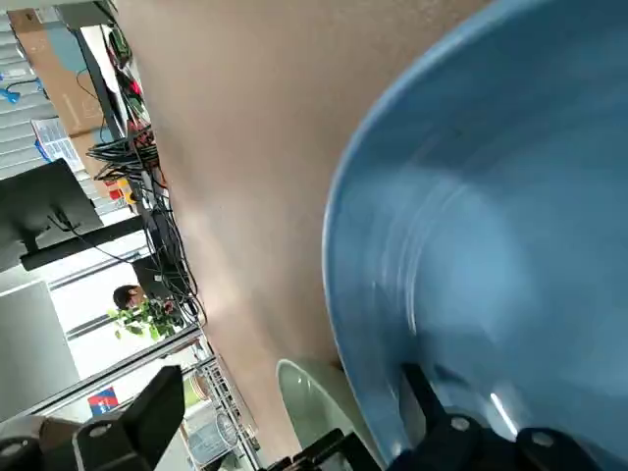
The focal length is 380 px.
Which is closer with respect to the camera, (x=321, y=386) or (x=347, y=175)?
(x=347, y=175)

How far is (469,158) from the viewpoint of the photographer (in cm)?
9.5

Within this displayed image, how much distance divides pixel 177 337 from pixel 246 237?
3.679ft

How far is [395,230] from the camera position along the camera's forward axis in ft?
0.395

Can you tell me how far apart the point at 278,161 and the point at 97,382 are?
1343mm

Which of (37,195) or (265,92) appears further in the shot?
(37,195)

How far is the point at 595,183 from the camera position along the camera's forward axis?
7.7cm

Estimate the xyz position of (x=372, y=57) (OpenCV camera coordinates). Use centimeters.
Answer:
(1.7, -5.4, 11.3)

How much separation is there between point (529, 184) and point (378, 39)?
0.058 meters

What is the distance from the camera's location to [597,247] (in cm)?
8.3

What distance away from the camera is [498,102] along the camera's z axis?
7.9 cm

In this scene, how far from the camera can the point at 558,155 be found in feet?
0.264

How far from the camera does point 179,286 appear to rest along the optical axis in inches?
41.34

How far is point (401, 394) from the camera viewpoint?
13.5 cm

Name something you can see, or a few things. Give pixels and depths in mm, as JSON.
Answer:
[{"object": "blue plate", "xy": [491, 245], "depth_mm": 105}]

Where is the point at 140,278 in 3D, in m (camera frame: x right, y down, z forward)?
(-0.487, 0.114, 1.055)

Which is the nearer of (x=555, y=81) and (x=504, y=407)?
(x=555, y=81)

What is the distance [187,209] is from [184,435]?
0.732 m
